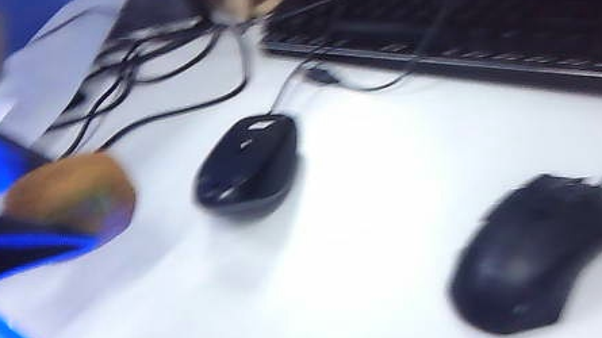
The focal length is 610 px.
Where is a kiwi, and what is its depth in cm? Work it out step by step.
Location: (72, 191)
Edge pixels: (64, 228), (79, 153)
Apparent size = √((79 − 64)² + (228 − 153)²) = 76 px
Physical size ≈ 4.3 cm
Depth = focal length × physical size / apparent size = 610 × 4.3 / 76 = 34.5 cm
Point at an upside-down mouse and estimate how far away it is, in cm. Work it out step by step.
Location: (248, 162)
Edge pixels: (215, 146), (293, 185)
Apparent size = √((293 − 215)² + (185 − 146)²) = 87 px
Physical size ≈ 6.3 cm
Depth = focal length × physical size / apparent size = 610 × 6.3 / 87 = 44.2 cm
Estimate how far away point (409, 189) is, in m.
0.429
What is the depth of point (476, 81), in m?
0.498
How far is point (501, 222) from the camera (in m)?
0.355
